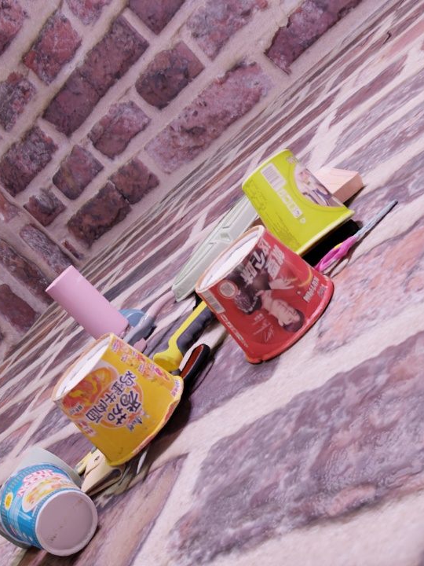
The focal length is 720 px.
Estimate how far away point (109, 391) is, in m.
0.830
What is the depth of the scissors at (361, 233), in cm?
88.0
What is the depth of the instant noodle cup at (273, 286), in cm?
83.7
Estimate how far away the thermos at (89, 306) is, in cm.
127.7
